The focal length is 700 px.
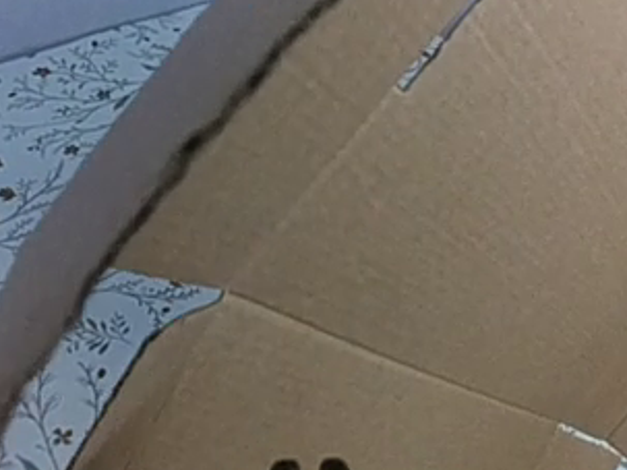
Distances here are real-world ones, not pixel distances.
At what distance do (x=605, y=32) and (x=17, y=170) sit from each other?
537 mm

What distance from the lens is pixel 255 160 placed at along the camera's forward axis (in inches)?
5.47

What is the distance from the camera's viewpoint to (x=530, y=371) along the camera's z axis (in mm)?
275

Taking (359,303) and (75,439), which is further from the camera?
(75,439)

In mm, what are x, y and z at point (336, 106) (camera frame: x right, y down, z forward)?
(5, -26, 143)

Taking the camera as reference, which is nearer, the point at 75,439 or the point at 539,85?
the point at 539,85

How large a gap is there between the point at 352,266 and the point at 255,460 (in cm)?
6.2

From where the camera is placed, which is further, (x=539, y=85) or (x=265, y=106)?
(x=539, y=85)

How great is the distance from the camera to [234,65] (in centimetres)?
11.1

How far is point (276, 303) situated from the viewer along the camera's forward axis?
16.7 centimetres

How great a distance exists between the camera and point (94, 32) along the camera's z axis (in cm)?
75.4

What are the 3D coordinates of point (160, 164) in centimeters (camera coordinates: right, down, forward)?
(-2.4, -1.1, 10.8)

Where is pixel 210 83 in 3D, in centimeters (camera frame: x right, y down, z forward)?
(-1.7, -2.4, 11.1)

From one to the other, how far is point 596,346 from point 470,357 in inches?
4.00

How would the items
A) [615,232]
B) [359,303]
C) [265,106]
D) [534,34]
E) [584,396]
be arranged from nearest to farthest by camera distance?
1. [265,106]
2. [534,34]
3. [359,303]
4. [615,232]
5. [584,396]

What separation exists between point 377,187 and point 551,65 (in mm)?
58

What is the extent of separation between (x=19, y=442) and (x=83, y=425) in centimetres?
4.6

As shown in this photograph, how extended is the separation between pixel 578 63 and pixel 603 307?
0.138 meters

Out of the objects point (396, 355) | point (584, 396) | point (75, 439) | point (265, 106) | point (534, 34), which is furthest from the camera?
point (75, 439)

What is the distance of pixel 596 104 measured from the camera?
195 millimetres

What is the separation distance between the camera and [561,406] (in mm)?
321

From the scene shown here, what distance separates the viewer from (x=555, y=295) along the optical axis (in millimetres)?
248

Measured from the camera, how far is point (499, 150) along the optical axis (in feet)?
0.596
